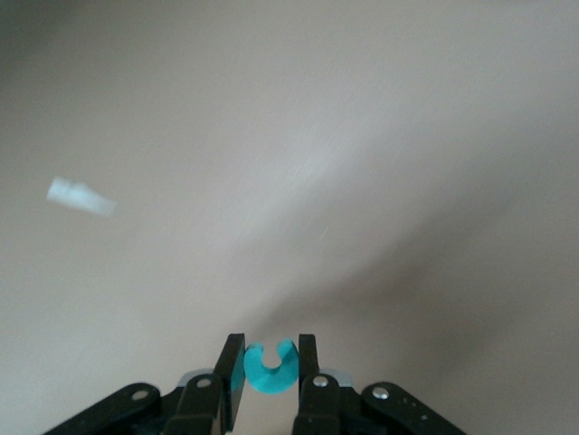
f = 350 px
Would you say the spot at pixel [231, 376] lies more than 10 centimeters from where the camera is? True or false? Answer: True
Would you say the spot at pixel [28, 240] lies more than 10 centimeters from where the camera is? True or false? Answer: True
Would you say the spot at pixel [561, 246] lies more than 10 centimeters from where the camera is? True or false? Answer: True
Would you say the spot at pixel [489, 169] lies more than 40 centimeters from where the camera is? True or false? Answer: False
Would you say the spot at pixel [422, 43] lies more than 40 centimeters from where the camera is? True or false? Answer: False
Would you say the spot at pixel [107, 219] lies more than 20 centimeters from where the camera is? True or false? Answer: True
